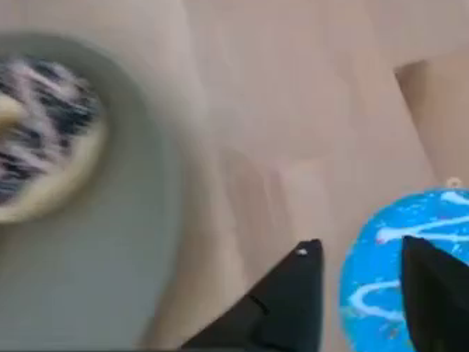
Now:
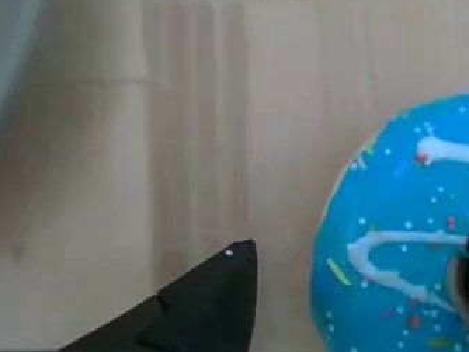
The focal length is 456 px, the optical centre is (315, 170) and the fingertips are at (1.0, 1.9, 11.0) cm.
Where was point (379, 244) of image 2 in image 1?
[366, 292]
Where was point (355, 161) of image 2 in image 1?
[349, 250]
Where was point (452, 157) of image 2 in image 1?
[398, 236]
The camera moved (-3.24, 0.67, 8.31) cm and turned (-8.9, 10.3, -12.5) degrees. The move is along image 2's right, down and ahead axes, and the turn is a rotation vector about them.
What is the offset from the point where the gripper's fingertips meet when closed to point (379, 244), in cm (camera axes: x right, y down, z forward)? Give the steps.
Same point in image 1: (366, 292)
Lens distortion: small
Corrected for the turn = (366, 292) rotated by (8.9, -10.3, 12.5) degrees = (265, 218)
Shift in x = 265 - 379 = -114 px
Pixels from centre = 265 - 315 = -50 px
Depth = (focal length * move right - pixels from centre * move ahead) / shift = (456 * (-3.24) - (-50) * 8.31) / (-114) = (-1477.44 - (-415.5)) / (-114) = -1061.94 / (-114) = 9.3 cm
Right of the camera = (x - centre x) * depth / focal length = (379 - 315) * 9.3 / 456 = 1.3 cm
Down from the camera = (y - centre y) * depth / focal length = (244 - 170) * 9.3 / 456 = 1.5 cm
Offset = (right, down, depth) - fingertips = (1.3, 1.5, 9.3) - (1.0, 1.9, 11.0) = (0.3, -0.4, -1.7) cm
Between the fingers? yes
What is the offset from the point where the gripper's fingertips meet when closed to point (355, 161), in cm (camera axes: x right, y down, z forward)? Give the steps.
Same point in image 1: (349, 250)
Lens distortion: small
Corrected for the turn = (349, 250) rotated by (8.9, -10.3, 12.5) degrees = (257, 175)
Shift in x = 257 - 355 = -98 px
Pixels from centre = 257 - 315 = -58 px
Depth = (focal length * move right - pixels from centre * move ahead) / shift = (456 * (-3.24) - (-58) * 8.31) / (-98) = (-1477.44 - (-481.98)) / (-98) = -995.46 / (-98) = 10.2 cm
Right of the camera = (x - centre x) * depth / focal length = (355 - 315) * 10.2 / 456 = 0.9 cm
Down from the camera = (y - centre y) * depth / focal length = (161 - 170) * 10.2 / 456 = -0.2 cm
Offset = (right, down, depth) - fingertips = (0.9, -0.2, 10.2) - (1.0, 1.9, 11.0) = (-0.1, -2.1, -0.8) cm
Between the fingers? no
